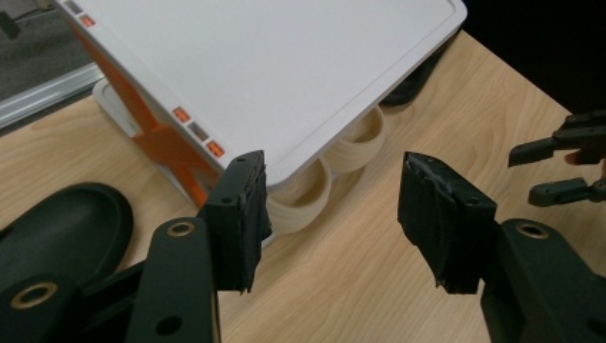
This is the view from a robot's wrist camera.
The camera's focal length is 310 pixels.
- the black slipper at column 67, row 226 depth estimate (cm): 26.1
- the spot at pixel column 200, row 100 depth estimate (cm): 16.8
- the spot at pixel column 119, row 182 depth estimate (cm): 31.0
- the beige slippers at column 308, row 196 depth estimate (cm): 28.2
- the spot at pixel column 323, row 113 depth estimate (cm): 18.0
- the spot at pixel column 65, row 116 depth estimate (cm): 33.0
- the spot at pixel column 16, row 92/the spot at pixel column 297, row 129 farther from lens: spot at pixel column 16, row 92
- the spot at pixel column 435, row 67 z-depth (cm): 47.0
